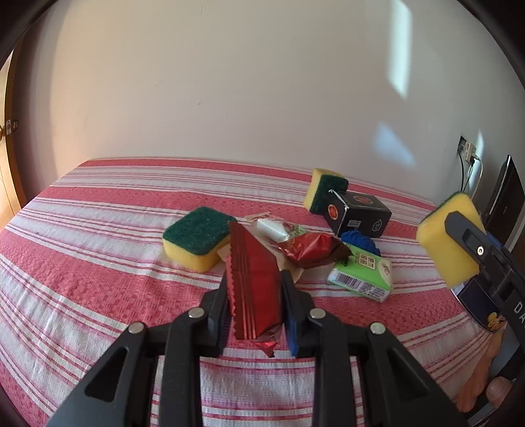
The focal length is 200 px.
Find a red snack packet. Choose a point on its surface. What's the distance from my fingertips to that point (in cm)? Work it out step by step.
Where the fingertips would meet: at (256, 277), depth ≈ 13.1 cm
Red snack packet: at (308, 249), depth ≈ 16.3 cm
Forward = object depth - fingertip depth = 16.3 - 13.1 = 3.2 cm
Right of the fingertips ≈ 4.4 cm
Down from the fingertips ≈ -1.4 cm
Distance = √(forward² + right² + down²) = √(3.2² + 4.4² + (-1.4)²) = 5.6 cm
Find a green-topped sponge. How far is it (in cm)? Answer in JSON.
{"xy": [192, 240], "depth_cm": 16.8}
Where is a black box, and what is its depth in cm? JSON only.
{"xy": [347, 211], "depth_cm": 23.0}
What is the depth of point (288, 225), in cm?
22.8
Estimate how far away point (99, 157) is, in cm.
41.5
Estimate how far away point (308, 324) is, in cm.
7.2
